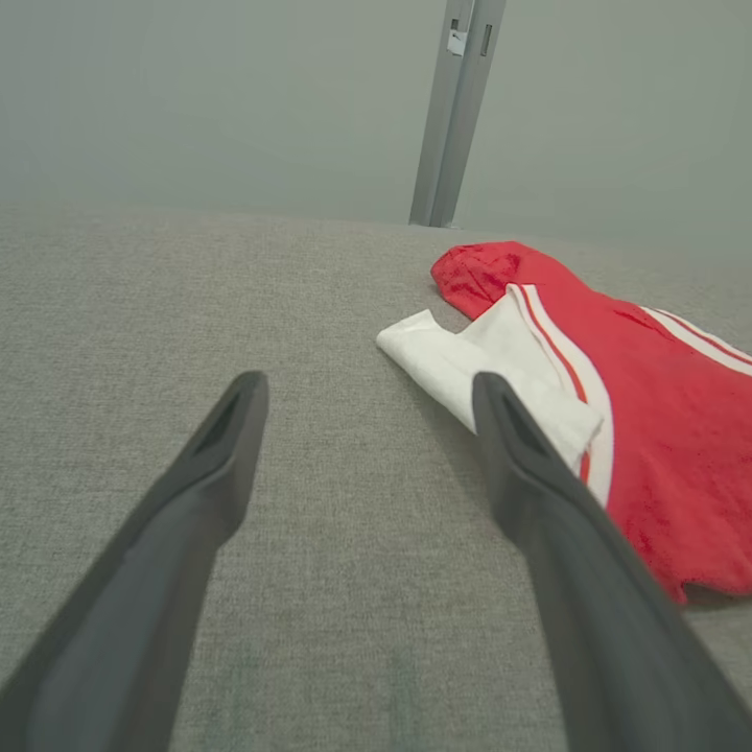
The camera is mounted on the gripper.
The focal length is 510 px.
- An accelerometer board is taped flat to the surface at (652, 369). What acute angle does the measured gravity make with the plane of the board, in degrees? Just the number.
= 71
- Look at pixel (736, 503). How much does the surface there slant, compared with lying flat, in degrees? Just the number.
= 24
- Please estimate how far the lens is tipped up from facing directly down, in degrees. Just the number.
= 47
